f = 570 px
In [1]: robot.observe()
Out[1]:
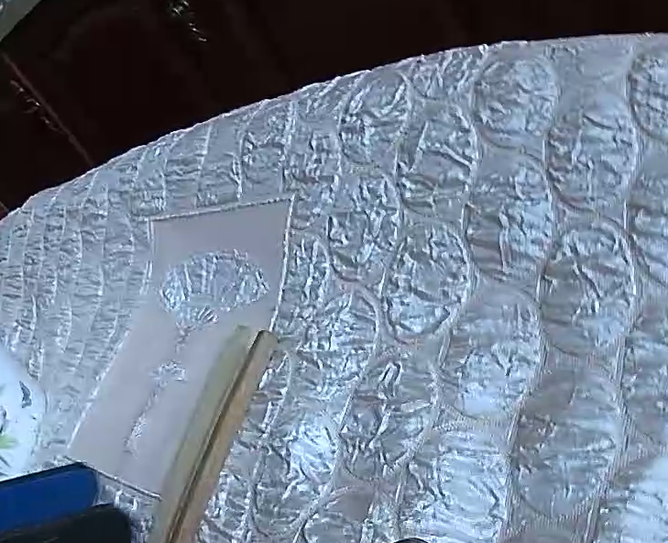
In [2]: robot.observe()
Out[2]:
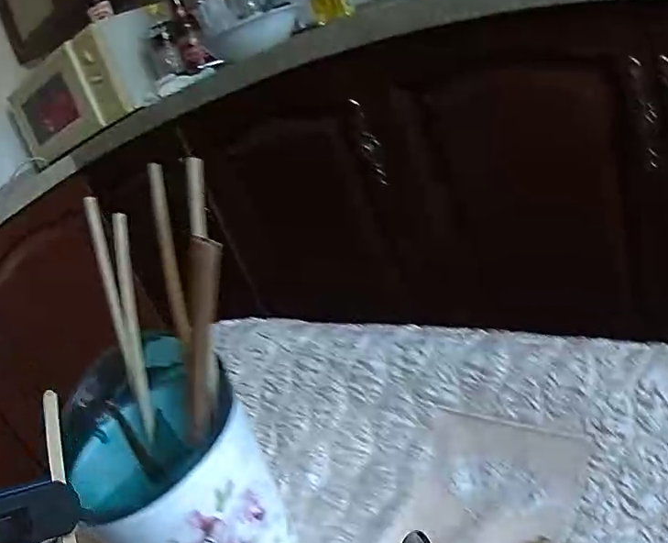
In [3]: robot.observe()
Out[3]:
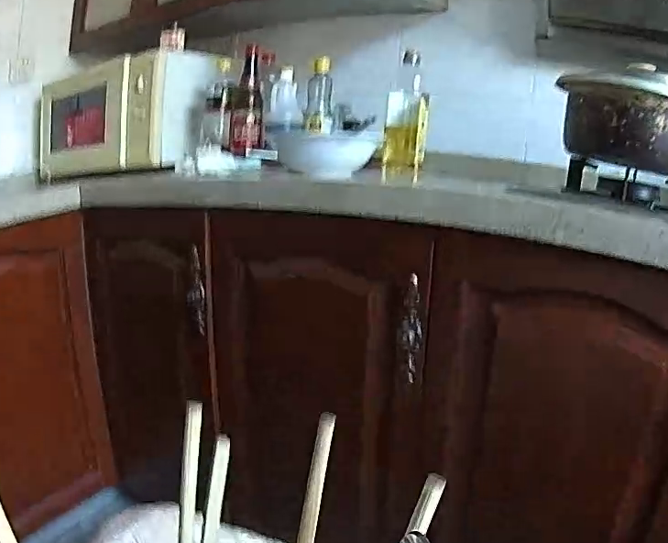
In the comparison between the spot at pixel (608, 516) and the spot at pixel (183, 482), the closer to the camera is the spot at pixel (183, 482).
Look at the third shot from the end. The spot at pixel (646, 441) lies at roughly 0.123 m from the camera.
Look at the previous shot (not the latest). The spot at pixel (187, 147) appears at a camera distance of 1.059 m.
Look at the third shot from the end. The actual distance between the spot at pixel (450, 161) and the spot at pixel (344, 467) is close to 0.112 m.
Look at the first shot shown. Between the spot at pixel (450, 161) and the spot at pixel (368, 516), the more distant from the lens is the spot at pixel (450, 161).
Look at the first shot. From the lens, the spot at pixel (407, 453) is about 0.157 m away.
